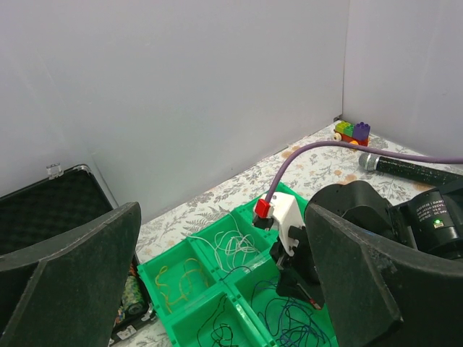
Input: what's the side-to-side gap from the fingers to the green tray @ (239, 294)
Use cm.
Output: Right 2.3 centimetres
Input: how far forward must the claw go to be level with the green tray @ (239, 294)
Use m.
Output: 0.068 metres
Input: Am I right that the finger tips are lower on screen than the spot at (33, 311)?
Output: No
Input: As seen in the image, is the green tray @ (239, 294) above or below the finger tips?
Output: Below
